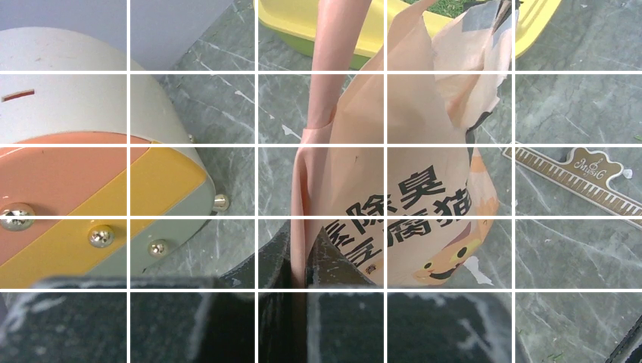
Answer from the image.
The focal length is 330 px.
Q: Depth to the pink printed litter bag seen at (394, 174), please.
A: approx. 155 mm
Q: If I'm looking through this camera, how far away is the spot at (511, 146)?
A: approx. 362 mm
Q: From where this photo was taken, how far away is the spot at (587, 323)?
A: approx. 295 mm
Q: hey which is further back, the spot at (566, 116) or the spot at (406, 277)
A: the spot at (566, 116)
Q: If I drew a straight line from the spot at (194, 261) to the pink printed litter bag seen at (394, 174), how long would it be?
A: approx. 370 mm
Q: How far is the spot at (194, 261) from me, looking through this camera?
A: approx. 441 mm
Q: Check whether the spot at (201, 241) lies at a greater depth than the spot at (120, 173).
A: yep
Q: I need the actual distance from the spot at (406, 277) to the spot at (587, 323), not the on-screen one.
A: approx. 213 mm
